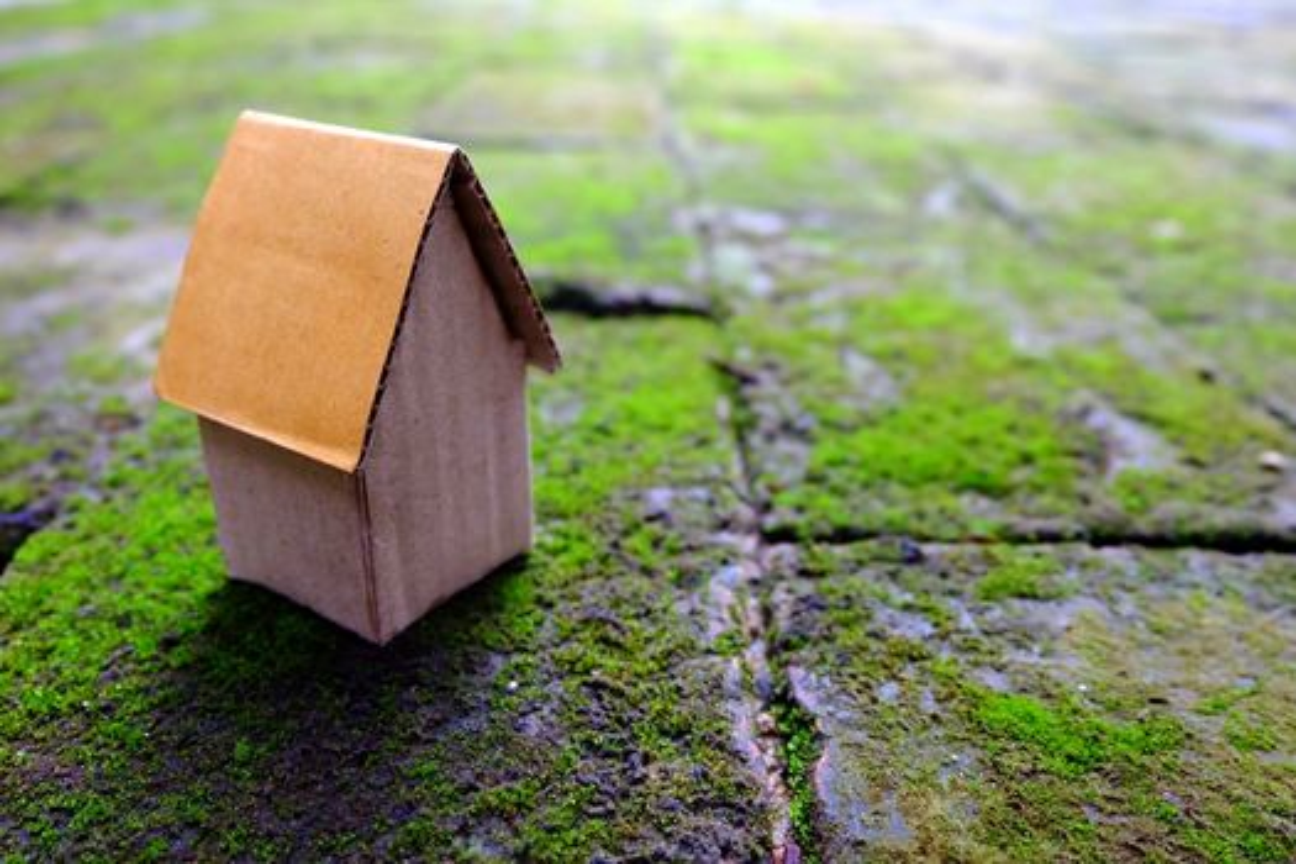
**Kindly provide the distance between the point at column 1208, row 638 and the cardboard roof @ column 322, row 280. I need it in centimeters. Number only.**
16.0

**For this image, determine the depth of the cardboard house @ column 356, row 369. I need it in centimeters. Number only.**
19.8

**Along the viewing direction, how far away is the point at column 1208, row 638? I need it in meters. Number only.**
0.232

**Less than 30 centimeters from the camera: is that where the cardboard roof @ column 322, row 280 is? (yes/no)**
Yes

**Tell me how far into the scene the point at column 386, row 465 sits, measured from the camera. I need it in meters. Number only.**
0.208

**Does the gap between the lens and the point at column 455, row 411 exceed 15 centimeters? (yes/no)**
Yes

